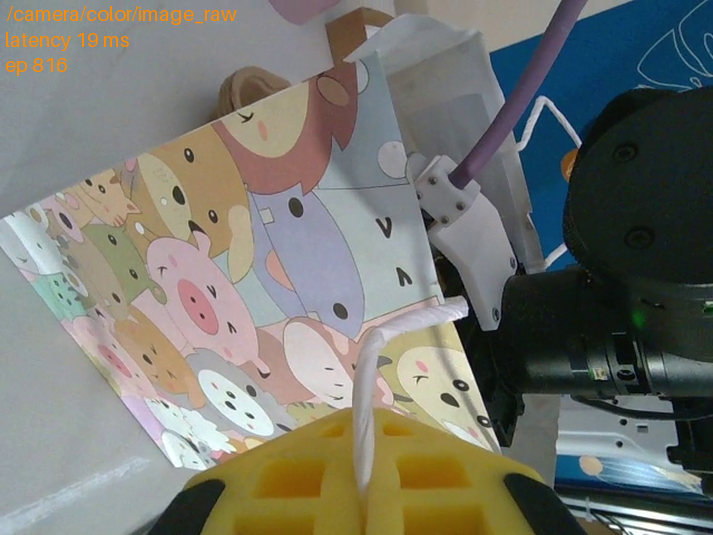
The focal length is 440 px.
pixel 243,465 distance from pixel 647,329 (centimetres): 11.9
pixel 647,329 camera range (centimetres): 12.7
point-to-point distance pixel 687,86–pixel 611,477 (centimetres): 60.3
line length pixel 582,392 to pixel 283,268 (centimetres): 13.5
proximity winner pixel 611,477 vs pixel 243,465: pixel 243,465
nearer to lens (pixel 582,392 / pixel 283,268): pixel 283,268
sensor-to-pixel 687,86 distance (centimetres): 62.6
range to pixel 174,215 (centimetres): 16.4
